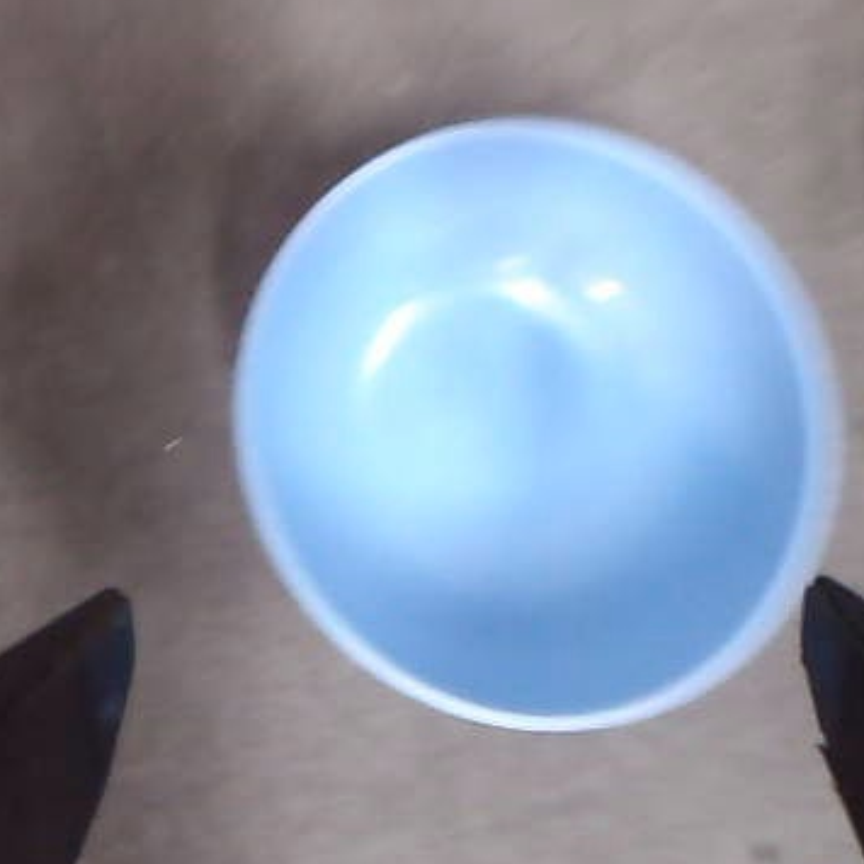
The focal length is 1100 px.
Compared to 0.067 m, is the blue bowl located at column 537, row 399 wider? (Y/N)
Answer:
Y
Could you estimate how far the blue bowl located at column 537, row 399 is from the camera?
Answer:
0.290 m
